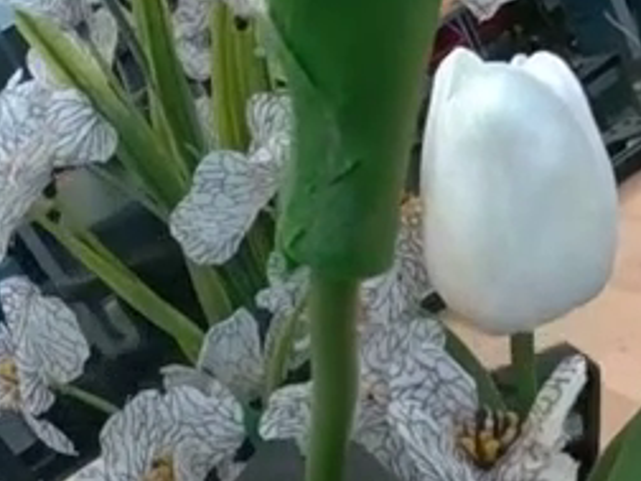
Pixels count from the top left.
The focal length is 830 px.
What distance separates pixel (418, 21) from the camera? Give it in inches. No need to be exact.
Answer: approximately 3 in
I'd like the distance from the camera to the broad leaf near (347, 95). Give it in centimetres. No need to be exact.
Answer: approximately 8 cm
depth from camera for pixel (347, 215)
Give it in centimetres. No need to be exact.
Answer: approximately 8 cm
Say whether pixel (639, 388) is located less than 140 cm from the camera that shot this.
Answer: yes
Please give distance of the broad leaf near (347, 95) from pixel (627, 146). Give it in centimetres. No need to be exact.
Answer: approximately 87 cm
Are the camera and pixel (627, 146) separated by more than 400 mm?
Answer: yes
